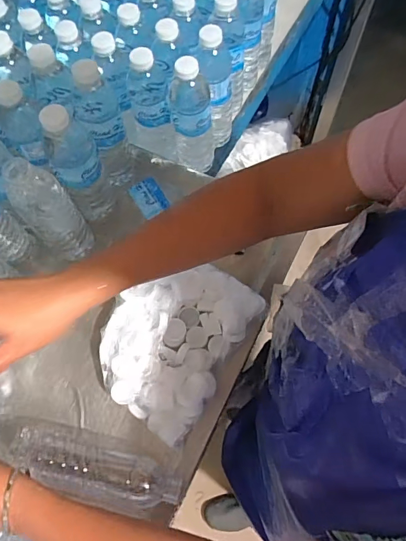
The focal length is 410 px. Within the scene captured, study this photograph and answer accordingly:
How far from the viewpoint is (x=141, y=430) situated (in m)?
0.535

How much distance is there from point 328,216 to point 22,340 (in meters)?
0.303

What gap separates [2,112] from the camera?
1.603 ft

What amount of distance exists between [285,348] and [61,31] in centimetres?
51.9

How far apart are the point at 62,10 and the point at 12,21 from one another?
0.247 ft

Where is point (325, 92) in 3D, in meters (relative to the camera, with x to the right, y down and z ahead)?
(0.441, -0.641, 1.458)

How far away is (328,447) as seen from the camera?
289 millimetres

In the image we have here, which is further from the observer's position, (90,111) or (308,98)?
(308,98)

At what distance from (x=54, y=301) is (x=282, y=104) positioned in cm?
137.5

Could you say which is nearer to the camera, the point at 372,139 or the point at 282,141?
the point at 372,139

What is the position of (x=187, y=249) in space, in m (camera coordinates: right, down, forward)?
(-0.016, -0.021, 0.414)

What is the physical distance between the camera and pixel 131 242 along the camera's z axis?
39.2 centimetres

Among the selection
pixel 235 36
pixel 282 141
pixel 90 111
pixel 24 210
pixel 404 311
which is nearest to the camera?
pixel 404 311

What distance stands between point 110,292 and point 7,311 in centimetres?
8.9

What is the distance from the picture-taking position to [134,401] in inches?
19.99

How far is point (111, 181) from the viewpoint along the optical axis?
0.639 metres

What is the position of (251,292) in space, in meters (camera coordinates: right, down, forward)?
(0.067, 0.030, 0.557)

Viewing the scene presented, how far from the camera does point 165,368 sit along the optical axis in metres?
0.519

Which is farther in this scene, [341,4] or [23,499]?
[341,4]

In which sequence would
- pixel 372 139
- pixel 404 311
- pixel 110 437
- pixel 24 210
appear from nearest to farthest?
pixel 404 311 → pixel 372 139 → pixel 24 210 → pixel 110 437

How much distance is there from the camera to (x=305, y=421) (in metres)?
0.318

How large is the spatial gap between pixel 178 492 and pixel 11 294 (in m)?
0.300

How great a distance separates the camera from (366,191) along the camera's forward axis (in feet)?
1.084
